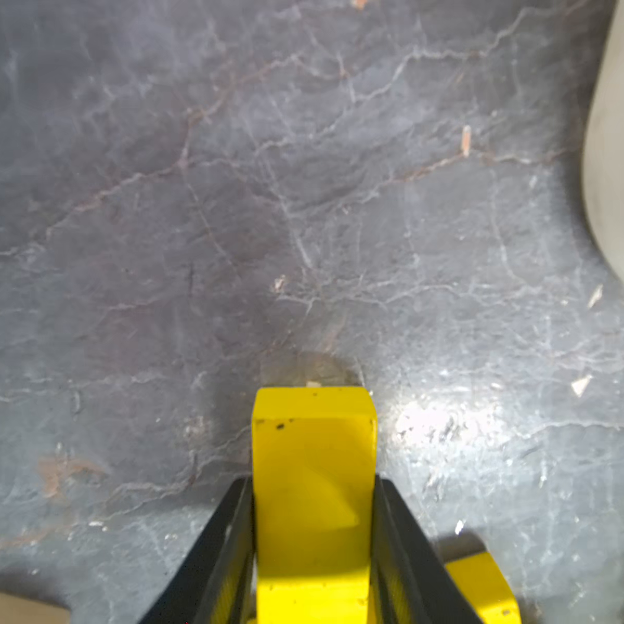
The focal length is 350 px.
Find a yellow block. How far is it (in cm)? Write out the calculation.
Location: (312, 425)
Opposite edges: (255, 505), (371, 505)
Size in pixels = 371 - 255 = 116 px
Physical size: about 2.9 cm
Distance from the camera = focal length * physical size / size in pixels = 350 * 2.9 / 116 = 8.8 cm
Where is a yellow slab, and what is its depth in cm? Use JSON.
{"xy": [476, 573], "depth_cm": 10.3}
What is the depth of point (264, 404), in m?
0.09
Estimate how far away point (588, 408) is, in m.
0.10
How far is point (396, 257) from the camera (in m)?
0.09
